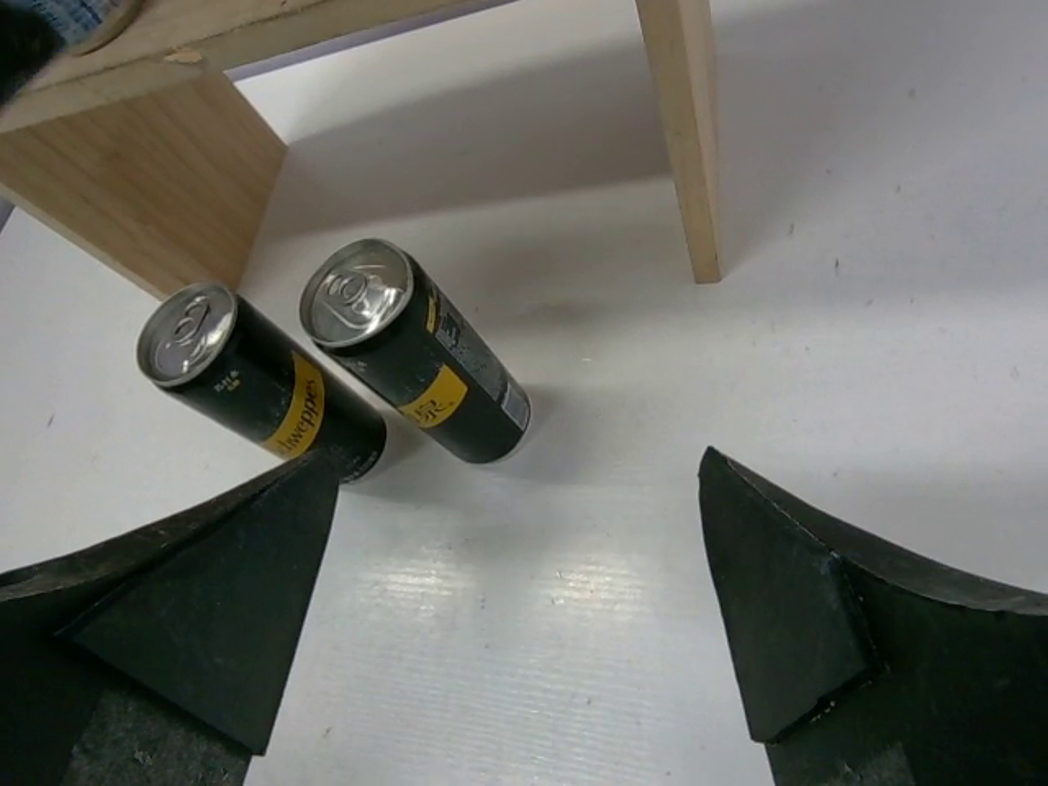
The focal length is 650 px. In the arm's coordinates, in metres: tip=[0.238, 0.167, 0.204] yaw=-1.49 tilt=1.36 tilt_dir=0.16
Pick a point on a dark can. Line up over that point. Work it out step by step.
Dark can: at (372, 310)
Going straight down, the gripper lands at: (673, 600)
Gap right in the picture ≈ -0.086 m
Gap up in the picture ≈ 0.095 m
Picture right, in the arm's axes = (cos(yaw), sin(yaw)) = (cos(-1.49), sin(-1.49)) = (0.081, -0.997)
Picture up, in the arm's axes = (-sin(yaw), cos(yaw)) = (0.997, 0.081)
Move = gap right * picture right + gap up * picture up = -0.086 * (0.081, -0.997) + 0.095 * (0.997, 0.081) = (0.088, 0.093) m
Target = tip + move = (0.238, 0.167) + (0.088, 0.093) = (0.326, 0.260) m
Distance to move = sqrt(0.088^2 + 0.093^2) = 0.128 m
Already lined up (within 0.02 m)? 0.128 >= 0.02, so no
